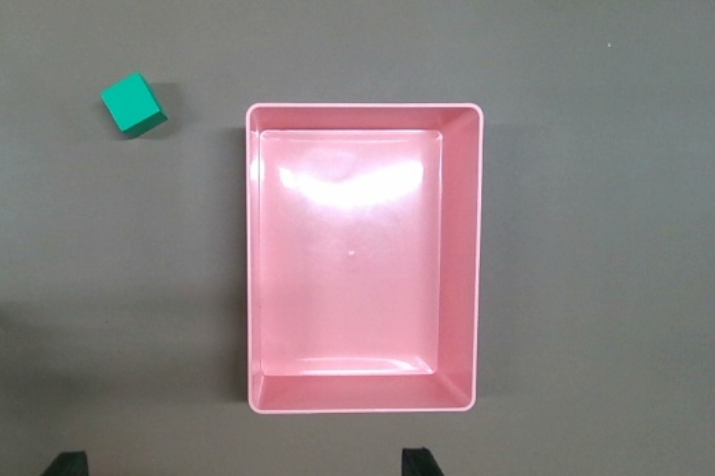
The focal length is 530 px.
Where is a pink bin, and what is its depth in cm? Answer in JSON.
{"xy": [365, 191], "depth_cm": 63.9}
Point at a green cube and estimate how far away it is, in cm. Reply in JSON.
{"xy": [132, 103], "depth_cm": 58.2}
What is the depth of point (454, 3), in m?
0.617
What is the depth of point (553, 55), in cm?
62.3
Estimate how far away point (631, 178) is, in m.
0.638
